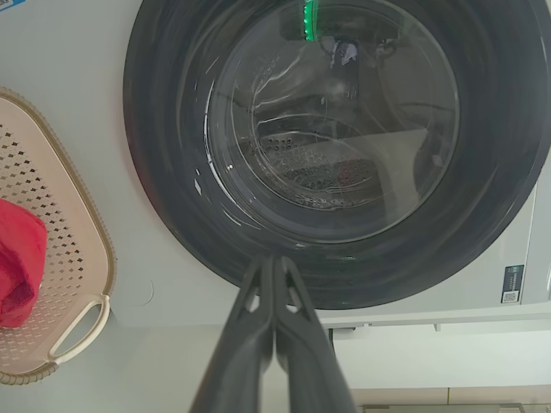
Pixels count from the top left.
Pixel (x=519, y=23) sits 34 cm from the camera.
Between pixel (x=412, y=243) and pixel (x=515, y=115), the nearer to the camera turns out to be pixel (x=515, y=115).
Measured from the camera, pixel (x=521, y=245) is 47 cm away.
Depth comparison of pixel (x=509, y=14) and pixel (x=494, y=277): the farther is pixel (x=494, y=277).
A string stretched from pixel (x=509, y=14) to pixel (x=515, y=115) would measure 10 cm.
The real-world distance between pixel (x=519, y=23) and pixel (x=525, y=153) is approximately 13 cm.
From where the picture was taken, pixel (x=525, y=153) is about 38 cm away.
